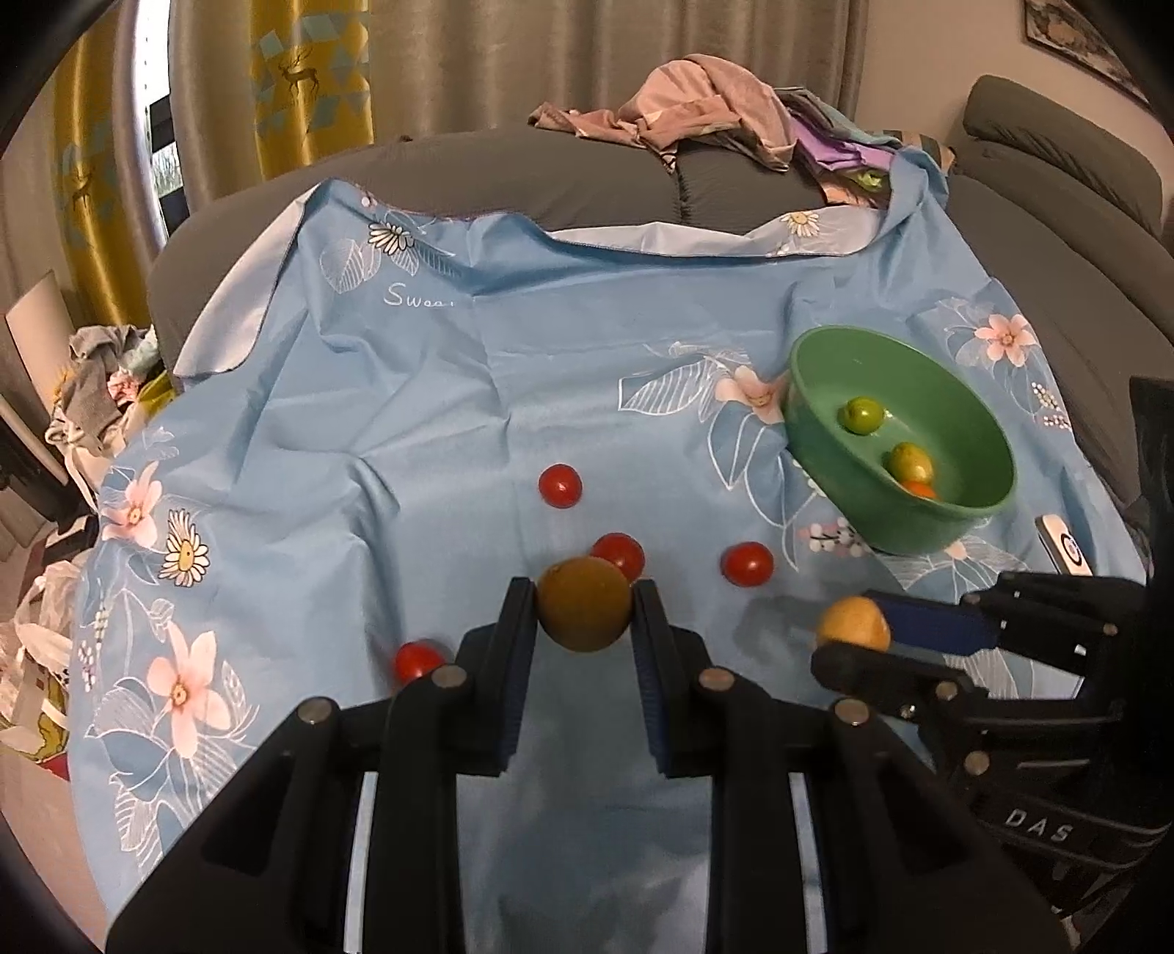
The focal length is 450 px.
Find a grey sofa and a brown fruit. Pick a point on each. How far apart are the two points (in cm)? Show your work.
Grey sofa: at (587, 176), depth ~ 49.7 cm
Brown fruit: at (585, 604), depth ~ 10.7 cm
Difference in the image plane ~ 43.0 cm
Depth difference = 49.7 - 10.7 = 39.0 cm
Distance = sqrt(difference in the image plane**2 + depth difference**2) = sqrt(43.0**2 + 39.0**2) = 58.1 cm
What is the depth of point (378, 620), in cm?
21.2
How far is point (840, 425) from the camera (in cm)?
35.2
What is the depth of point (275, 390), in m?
0.36
